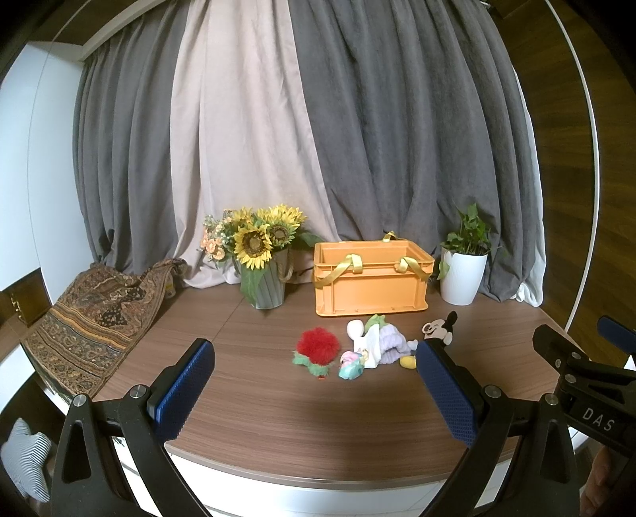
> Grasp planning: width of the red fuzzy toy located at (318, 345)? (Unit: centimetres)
About 7.5cm
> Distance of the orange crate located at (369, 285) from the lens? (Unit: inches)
About 22.5in
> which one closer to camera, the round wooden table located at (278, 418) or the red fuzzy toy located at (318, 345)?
The round wooden table
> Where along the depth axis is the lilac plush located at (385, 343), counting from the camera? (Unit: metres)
About 0.420m
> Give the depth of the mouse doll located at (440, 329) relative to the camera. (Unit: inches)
About 17.0in
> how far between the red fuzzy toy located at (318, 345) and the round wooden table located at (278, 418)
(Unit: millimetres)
About 147mm
